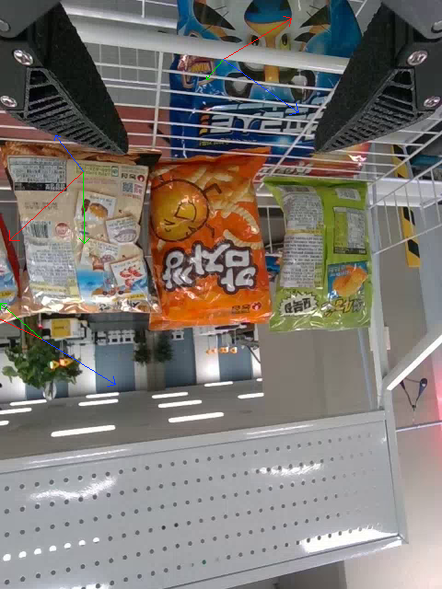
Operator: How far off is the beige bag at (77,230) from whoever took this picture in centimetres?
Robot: About 39.6 centimetres
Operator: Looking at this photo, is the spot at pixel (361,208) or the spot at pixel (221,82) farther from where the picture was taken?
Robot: The spot at pixel (361,208)
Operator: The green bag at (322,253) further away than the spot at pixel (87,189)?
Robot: Yes
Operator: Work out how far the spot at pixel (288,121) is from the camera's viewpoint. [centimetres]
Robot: About 46.2 centimetres
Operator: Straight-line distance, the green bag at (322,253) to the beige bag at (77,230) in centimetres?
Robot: About 30.8 centimetres
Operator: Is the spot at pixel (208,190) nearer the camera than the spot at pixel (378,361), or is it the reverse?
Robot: The spot at pixel (208,190)
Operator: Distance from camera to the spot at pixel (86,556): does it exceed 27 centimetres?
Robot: Yes
